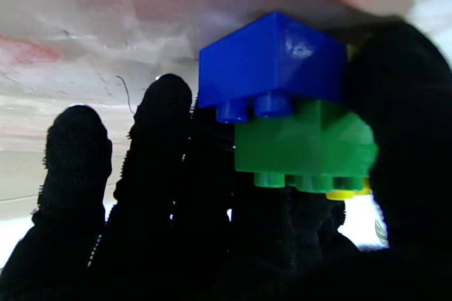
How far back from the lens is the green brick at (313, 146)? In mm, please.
72 mm

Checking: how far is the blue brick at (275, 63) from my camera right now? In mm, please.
67 mm

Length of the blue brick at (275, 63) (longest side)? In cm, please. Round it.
4 cm

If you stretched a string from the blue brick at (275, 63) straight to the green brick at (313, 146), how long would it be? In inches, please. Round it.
1 in

